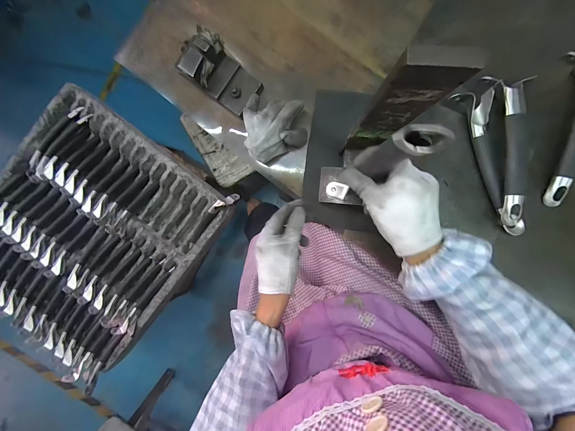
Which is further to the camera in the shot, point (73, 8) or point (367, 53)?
point (73, 8)

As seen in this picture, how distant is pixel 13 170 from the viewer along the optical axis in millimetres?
706

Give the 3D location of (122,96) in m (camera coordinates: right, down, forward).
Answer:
(-0.778, -0.564, 1.256)

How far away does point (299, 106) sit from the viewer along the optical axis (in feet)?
1.23

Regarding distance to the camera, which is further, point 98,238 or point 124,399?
point 124,399

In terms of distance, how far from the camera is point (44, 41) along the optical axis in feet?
4.35

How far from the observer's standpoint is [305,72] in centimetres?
42.2

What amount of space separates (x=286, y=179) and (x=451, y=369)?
36.8cm

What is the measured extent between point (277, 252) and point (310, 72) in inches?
11.40

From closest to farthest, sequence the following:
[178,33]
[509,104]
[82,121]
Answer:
[509,104], [178,33], [82,121]

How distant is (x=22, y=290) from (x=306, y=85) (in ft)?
2.86

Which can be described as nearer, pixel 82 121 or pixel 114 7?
pixel 82 121

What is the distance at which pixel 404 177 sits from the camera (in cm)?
25.9

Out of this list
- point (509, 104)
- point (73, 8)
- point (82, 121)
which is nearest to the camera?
point (509, 104)

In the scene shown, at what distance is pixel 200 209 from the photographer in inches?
27.24

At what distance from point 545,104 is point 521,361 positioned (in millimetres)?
362

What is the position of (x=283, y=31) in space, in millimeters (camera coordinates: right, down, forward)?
(-7, -298, 431)

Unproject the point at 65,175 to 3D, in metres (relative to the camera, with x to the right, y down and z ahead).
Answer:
(-0.564, -0.101, 0.677)

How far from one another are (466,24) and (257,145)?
36.2 cm

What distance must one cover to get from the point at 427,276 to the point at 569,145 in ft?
1.06

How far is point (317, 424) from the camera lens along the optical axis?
236mm

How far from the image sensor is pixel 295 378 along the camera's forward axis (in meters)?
0.39

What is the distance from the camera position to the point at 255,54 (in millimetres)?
424
